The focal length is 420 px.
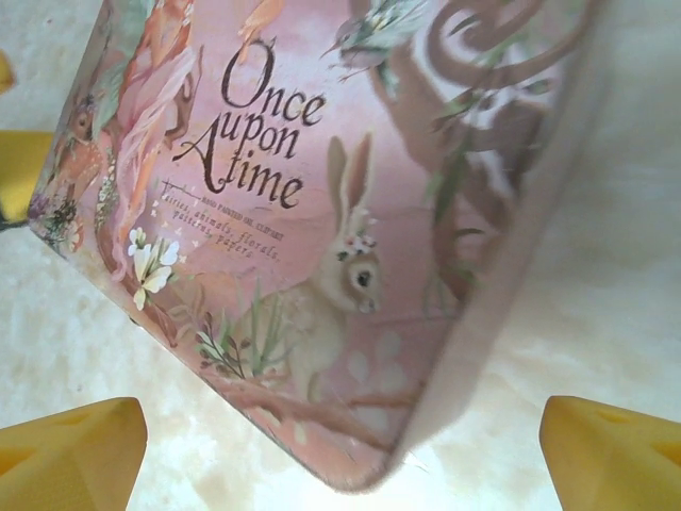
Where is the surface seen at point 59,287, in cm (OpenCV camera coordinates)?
(-25.4, 2.5, 37.4)

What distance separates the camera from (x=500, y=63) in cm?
10.7

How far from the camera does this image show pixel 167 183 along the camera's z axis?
0.176 m

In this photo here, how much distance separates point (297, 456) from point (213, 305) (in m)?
0.060

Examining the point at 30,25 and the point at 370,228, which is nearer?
the point at 370,228

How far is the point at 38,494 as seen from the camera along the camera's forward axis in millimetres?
62

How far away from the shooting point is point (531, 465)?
0.166m

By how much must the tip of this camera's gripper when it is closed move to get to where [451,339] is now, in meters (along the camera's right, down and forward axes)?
(0.028, -0.015, 0.016)

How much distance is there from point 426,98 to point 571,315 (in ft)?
0.354

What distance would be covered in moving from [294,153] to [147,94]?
3.88 inches

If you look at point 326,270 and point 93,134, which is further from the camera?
point 93,134

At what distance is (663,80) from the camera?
16.1 centimetres

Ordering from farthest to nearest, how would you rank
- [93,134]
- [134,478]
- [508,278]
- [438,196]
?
1. [93,134]
2. [508,278]
3. [438,196]
4. [134,478]

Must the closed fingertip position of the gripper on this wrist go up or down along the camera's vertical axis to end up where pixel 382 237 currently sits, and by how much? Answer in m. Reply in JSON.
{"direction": "up", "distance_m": 0.042}

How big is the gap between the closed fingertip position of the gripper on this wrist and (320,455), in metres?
0.033

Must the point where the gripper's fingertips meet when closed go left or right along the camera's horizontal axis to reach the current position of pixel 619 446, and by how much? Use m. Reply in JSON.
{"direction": "right", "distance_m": 0.046}

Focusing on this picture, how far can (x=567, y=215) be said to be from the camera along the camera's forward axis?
6.77 inches

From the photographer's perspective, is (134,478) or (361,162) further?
(361,162)

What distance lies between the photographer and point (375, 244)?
0.393 feet

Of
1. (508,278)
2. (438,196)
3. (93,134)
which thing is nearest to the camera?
(438,196)

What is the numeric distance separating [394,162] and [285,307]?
0.056 meters

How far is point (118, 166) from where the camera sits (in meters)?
0.197

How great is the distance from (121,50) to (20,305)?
0.322m

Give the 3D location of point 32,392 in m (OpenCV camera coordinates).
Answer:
(-0.277, 0.119, 0.372)

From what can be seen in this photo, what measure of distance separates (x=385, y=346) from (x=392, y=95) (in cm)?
7.3

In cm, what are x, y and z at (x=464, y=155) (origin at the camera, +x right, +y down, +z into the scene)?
(3.2, -2.7, 10.9)

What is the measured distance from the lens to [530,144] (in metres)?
0.102
